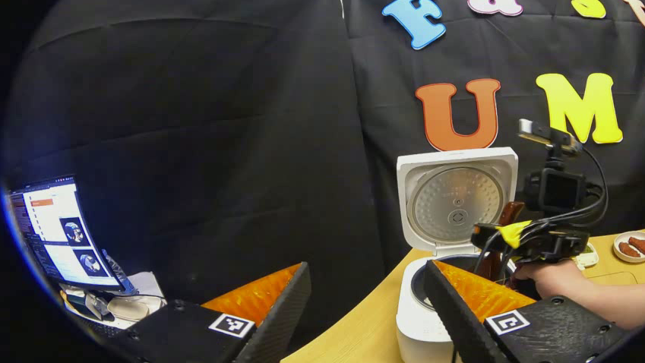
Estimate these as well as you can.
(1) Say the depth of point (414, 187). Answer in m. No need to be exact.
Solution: About 0.41 m
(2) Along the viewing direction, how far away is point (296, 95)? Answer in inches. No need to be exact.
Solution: About 30 in
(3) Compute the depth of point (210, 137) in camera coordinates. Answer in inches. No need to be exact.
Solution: About 25 in
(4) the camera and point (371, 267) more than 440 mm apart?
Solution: Yep
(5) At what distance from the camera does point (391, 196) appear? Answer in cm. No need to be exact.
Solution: About 93 cm
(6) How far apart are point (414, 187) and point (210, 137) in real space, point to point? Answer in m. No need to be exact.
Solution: About 0.55 m
